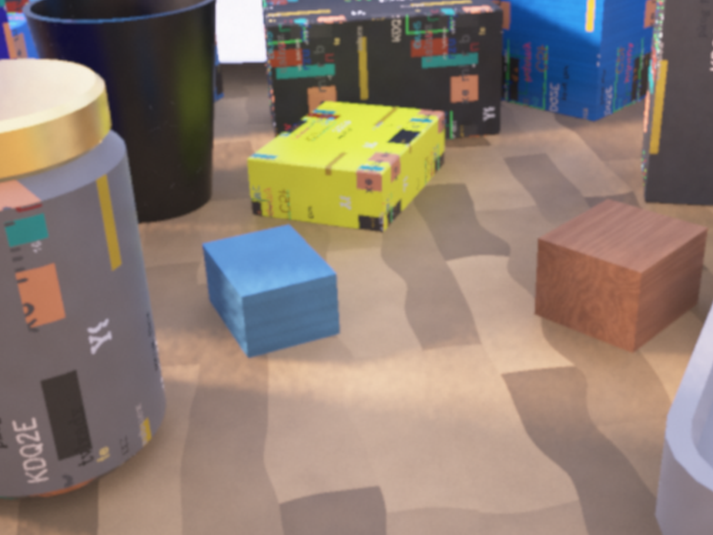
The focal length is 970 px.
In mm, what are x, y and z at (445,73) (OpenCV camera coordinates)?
(47, -103, 514)

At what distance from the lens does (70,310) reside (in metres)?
0.25

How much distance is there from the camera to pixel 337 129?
46.7 centimetres

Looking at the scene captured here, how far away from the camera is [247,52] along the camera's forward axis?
0.70 meters

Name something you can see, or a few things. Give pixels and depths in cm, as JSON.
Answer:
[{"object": "block", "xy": [271, 290], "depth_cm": 33.2}, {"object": "box", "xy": [348, 166], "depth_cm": 42.2}, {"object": "cup", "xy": [146, 79], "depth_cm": 41.0}]

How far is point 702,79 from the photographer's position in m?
0.41

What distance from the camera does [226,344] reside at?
0.35 metres

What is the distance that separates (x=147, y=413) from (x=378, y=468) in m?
0.07

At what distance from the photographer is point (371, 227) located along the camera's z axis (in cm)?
42.8

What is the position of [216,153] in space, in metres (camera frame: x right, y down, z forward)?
(-0.076, -0.062, 0.527)

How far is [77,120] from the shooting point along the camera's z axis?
0.797 feet

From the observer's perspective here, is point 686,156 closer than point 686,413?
No

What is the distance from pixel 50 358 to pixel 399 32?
305 millimetres

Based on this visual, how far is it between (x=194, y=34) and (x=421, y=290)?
0.488ft

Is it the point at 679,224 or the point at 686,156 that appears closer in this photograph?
the point at 679,224

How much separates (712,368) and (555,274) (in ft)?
0.26

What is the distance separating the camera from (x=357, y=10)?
0.51m
